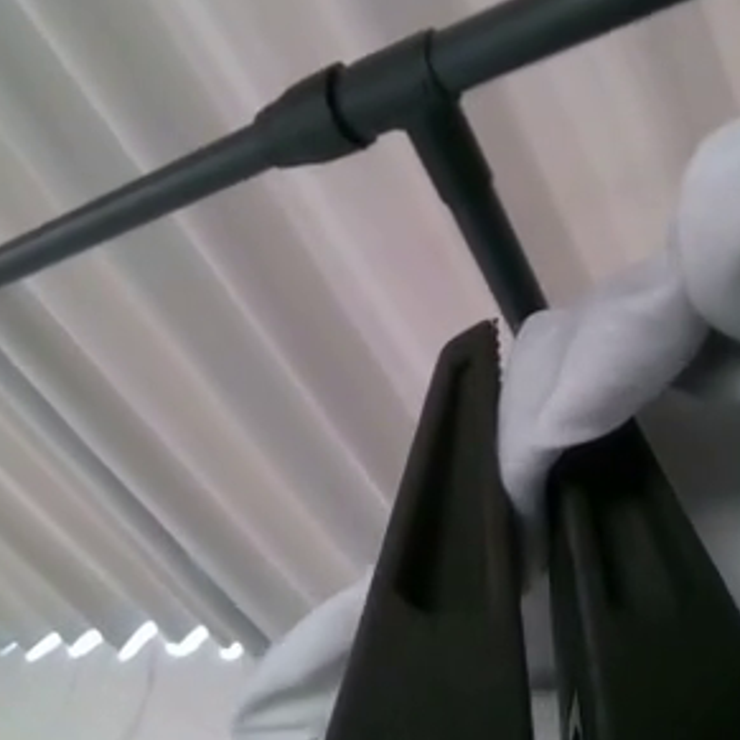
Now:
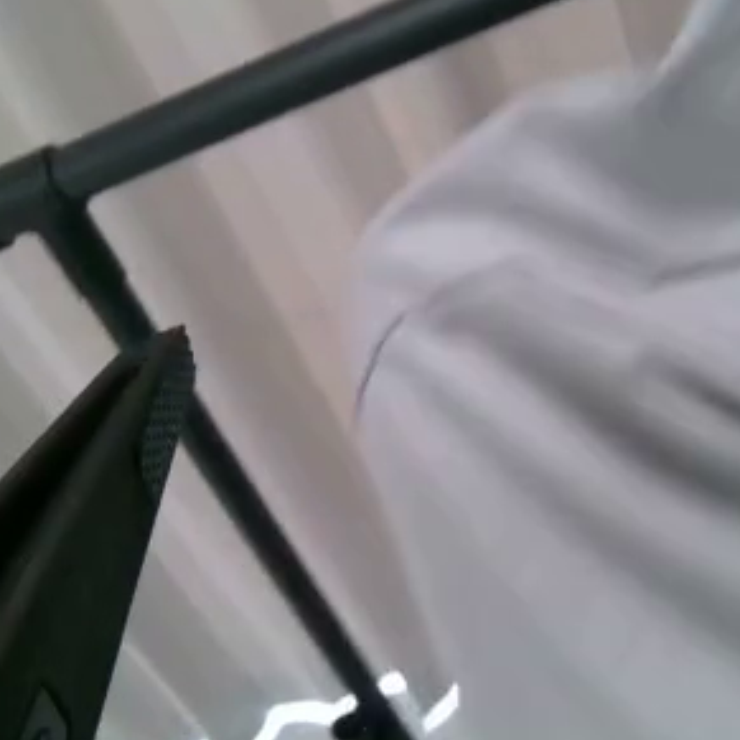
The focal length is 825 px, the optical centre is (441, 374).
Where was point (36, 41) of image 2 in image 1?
out of view
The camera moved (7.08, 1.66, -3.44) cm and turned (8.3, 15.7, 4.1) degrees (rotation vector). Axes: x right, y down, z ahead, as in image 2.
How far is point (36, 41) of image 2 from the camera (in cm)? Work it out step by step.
Match in image 1: out of view, so can't triangulate
Depth by eye ≈ 93.0 cm
